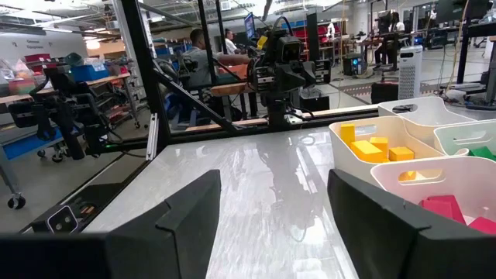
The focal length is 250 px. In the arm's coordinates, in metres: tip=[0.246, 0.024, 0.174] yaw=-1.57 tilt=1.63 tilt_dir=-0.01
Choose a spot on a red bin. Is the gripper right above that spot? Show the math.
Red bin: at (442, 193)
Spot straight below the gripper: below the image
Offset right in the image ≈ 0.224 m
Offset up in the image ≈ 0.189 m
Image right, in the arm's axes = (cos(yaw), sin(yaw)) = (cos(-1.57), sin(-1.57)) = (0.001, -1.000)
Image up, in the arm's axes = (-sin(yaw), cos(yaw)) = (1.000, 0.001)
Move = offset right × image right + offset up × image up = 0.224 × (0.001, -1.000) + 0.189 × (1.000, 0.001) = (0.189, -0.224) m
Target = tip + move = (0.246, 0.024) + (0.189, -0.224) = (0.435, -0.200) m
Distance to move = √(0.189² + (-0.224)²) = 0.293 m
Lined up (within 0.02 m)? 0.293 ≥ 0.02, so no
